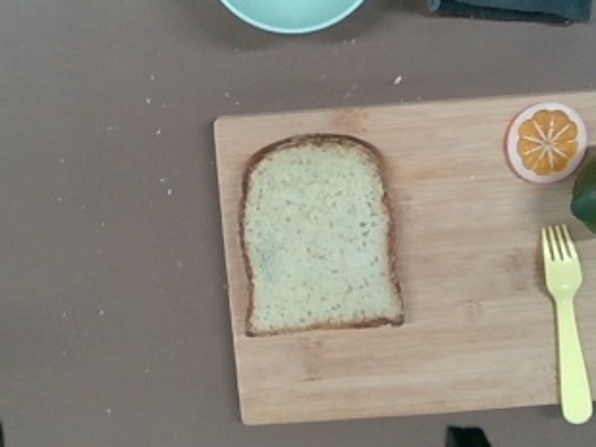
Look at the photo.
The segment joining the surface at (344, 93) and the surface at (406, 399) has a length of 0.238 m.
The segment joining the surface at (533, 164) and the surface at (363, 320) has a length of 0.164 m.
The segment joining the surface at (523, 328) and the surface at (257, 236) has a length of 0.211 m.
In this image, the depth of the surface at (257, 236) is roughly 0.540 m.
